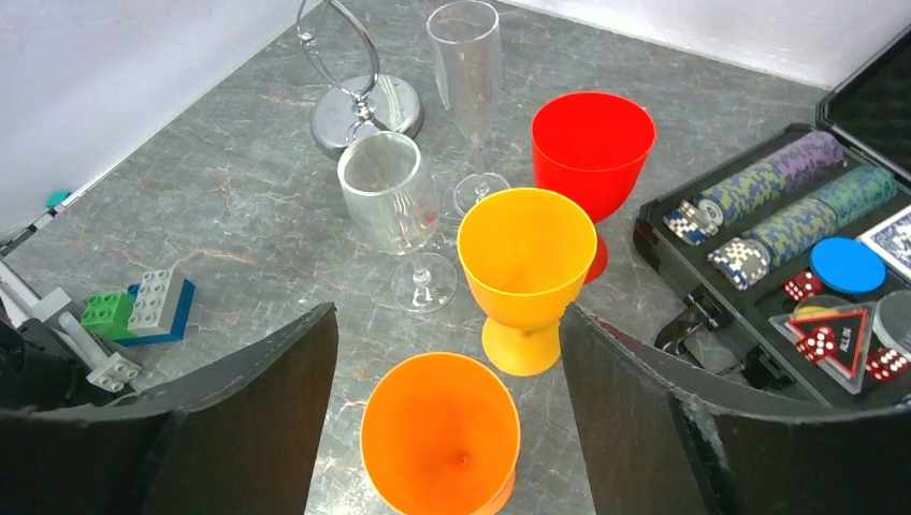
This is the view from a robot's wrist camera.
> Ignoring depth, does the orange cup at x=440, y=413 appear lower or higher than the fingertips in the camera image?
Lower
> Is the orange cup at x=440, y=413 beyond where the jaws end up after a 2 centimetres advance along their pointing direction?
Yes
